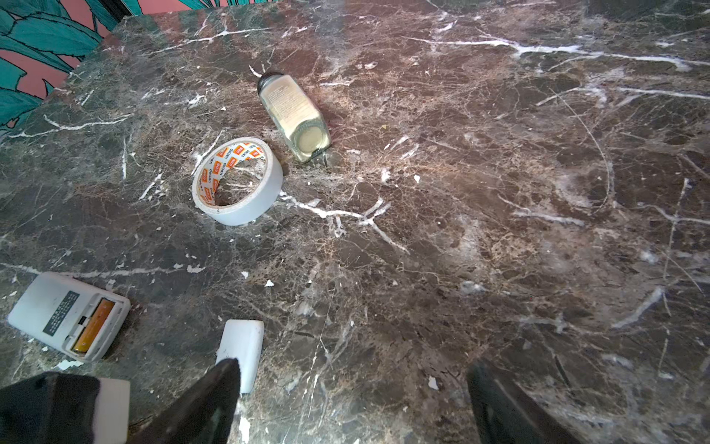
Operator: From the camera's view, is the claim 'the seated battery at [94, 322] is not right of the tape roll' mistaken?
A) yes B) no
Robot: B) no
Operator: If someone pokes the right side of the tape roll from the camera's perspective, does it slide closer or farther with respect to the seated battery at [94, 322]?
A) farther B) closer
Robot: B) closer
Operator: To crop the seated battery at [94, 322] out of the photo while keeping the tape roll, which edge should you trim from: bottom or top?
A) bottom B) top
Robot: A) bottom
